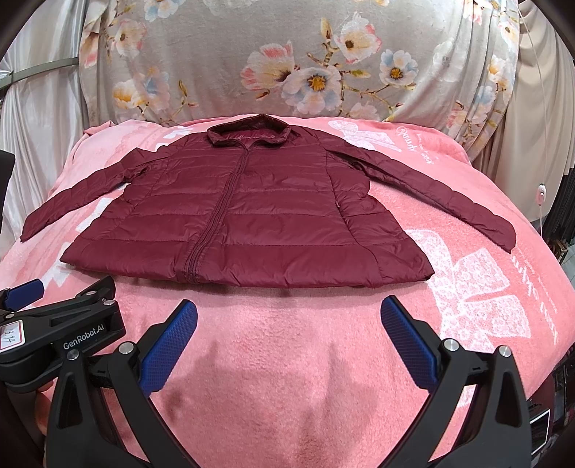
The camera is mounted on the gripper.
Q1. How far does the camera sit from the spot at column 167, row 245? Use m. Tell me briefly.
A1. 0.228 m, roughly.

Q2. The floral cloth located at column 287, row 58 vs the pink blanket located at column 287, row 379: is the first one farther from the camera?
A2. yes

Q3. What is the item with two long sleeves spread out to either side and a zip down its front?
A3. It is a quilted jacket.

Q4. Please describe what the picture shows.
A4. The picture shows a maroon quilted jacket laid out with its sleeves spread on a pink-covered bed, with a floral fabric behind it and black gripper parts in the foreground.

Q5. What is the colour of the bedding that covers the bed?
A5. The bedding is pink with some white patterning.

Q6. Which is closest to the camera between the spot at column 428, row 208 and the spot at column 232, row 295? Tell me briefly.
A6. That would be the spot at column 232, row 295.

